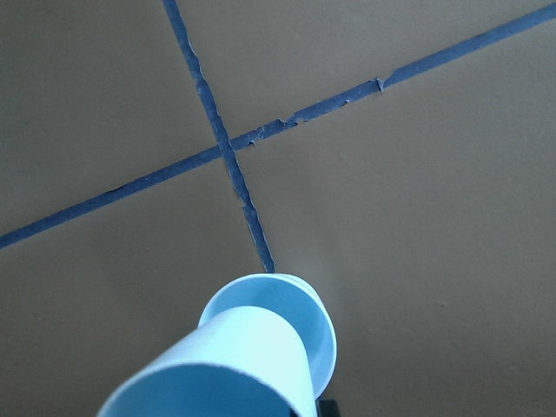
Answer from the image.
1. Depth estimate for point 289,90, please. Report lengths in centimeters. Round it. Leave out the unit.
31
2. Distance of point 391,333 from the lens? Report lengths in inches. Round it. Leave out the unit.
11
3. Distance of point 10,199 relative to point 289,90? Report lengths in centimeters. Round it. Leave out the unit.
25
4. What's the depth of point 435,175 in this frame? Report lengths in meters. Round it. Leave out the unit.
0.29
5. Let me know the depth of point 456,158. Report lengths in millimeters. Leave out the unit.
288
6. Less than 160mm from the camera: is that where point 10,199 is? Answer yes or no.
No.
